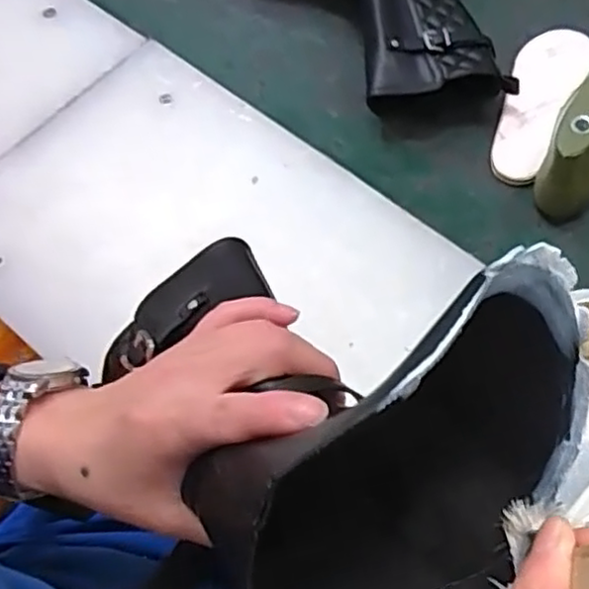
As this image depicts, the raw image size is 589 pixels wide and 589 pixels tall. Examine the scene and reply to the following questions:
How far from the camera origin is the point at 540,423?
10.55 inches

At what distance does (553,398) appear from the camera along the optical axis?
0.863 ft

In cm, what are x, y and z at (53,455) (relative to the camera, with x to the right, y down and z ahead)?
(-9.7, 6.9, 29.6)

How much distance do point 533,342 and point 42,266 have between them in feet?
1.263

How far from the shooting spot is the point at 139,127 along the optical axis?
57.4 cm

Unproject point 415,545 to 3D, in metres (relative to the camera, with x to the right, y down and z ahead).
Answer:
(0.053, 0.109, 0.283)

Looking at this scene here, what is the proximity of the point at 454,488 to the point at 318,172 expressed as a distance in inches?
12.13

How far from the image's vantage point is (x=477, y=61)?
0.554 metres

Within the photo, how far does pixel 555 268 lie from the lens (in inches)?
9.65

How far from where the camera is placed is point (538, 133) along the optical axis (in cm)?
56.7

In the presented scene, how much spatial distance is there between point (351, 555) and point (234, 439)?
0.293 feet

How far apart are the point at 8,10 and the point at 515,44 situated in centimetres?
44.6

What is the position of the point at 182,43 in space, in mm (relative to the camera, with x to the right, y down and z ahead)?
(-96, -228, 666)

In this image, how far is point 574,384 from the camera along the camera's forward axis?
0.259 meters

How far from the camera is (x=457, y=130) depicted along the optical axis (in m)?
0.585

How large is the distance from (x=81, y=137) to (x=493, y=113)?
0.338 m

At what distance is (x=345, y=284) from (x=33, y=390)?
24.9 centimetres

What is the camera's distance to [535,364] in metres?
0.262
